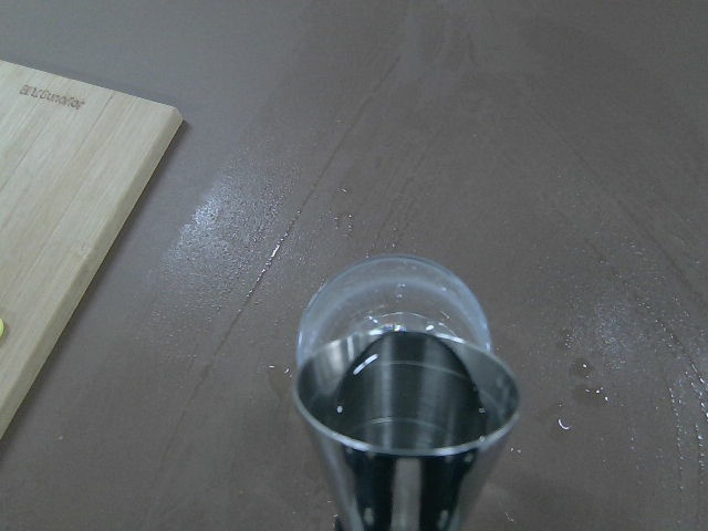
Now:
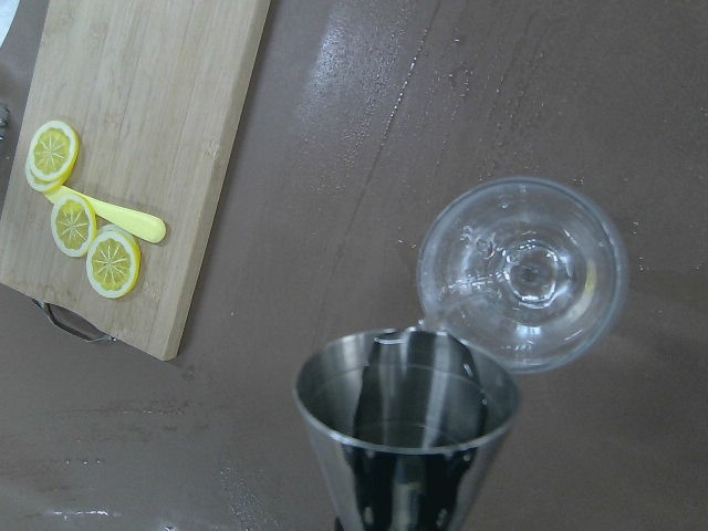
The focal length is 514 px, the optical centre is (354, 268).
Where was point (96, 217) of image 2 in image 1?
out of view
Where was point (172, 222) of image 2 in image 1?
[13, 324]
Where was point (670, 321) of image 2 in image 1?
[527, 461]
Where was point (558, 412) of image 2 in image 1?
out of view
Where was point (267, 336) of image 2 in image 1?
[99, 468]
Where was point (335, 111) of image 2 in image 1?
[223, 233]
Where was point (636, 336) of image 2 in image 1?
[497, 476]
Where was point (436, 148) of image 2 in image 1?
[317, 279]
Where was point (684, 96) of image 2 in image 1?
[528, 259]
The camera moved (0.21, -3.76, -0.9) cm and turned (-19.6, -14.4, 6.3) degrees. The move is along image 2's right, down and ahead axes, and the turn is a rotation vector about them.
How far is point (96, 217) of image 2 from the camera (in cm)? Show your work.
In image 1: out of view, so can't triangulate
Estimated depth ~ 46.2 cm
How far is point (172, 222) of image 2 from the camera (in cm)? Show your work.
In image 1: (13, 324)
Lens distortion: small
With the camera's turn undone = (13, 324) rotated by (19.6, 14.4, -6.3) degrees = (171, 176)
Parallax in y = 176 - 222 = -46 px
Pixels from centre = 176 - 268 = -92 px
Depth = (focal length * move down - pixels from centre * move ahead) / parallax = (514 * (-3.76) - (-92) * (-0.9)) / (-46) = (-1932.64 - 82.8) / (-46) = -2015.44 / (-46) = 43.8 cm
